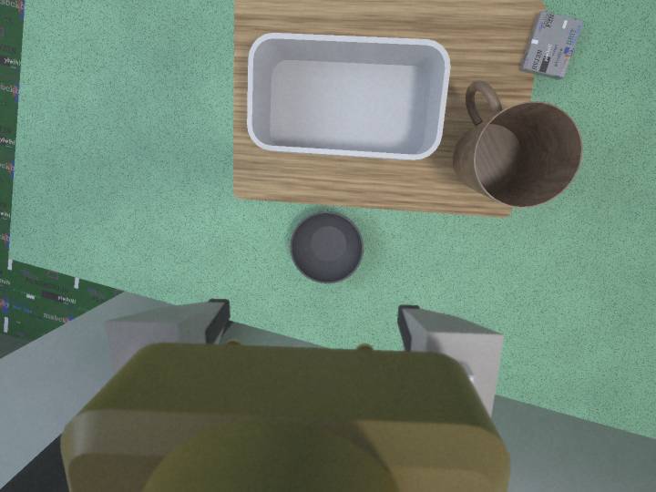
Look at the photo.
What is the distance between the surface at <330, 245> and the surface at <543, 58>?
34 centimetres

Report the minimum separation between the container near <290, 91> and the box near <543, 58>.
10 centimetres

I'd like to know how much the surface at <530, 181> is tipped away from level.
86 degrees

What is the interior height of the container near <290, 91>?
8 centimetres

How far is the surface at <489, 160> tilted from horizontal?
0 degrees

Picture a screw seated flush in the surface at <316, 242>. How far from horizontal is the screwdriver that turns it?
90 degrees

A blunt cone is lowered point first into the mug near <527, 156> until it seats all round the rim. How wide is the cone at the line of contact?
10 centimetres

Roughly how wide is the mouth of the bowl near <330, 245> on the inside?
9 centimetres

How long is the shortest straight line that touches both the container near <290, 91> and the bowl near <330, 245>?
7 centimetres

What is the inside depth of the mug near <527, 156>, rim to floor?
12 centimetres

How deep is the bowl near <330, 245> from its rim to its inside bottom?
3 centimetres

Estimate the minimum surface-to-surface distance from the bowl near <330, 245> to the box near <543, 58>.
27 centimetres

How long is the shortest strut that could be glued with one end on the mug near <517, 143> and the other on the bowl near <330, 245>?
14 centimetres

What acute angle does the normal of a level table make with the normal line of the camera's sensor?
13 degrees

